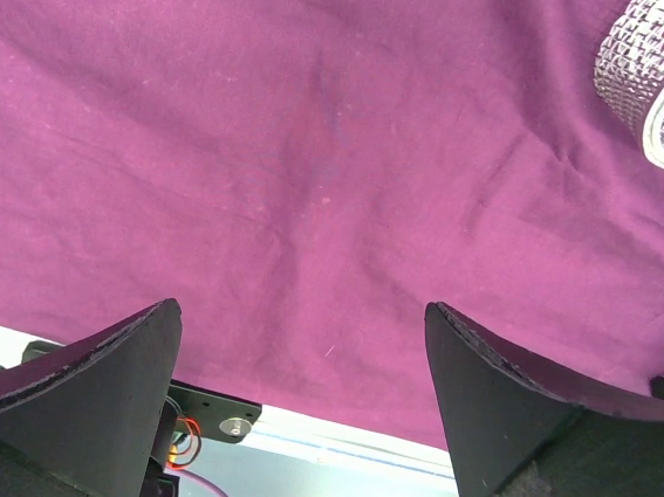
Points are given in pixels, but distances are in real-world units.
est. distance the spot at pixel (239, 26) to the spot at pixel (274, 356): 24.0 cm.
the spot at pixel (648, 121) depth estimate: 18.6 cm.
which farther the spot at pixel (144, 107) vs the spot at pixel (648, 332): The spot at pixel (648, 332).
